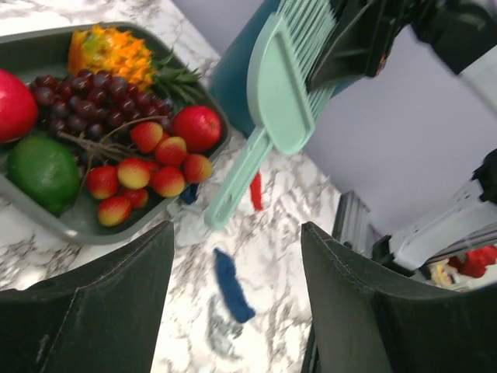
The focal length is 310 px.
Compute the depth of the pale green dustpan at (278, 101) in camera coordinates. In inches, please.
It's 8.7in away.

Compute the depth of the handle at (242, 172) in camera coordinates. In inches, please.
It's 8.5in away.

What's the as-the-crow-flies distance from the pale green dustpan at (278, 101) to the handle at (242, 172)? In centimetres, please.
Roughly 5.9cm in a straight line.

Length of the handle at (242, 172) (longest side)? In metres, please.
I make the handle at (242, 172) about 0.079m.

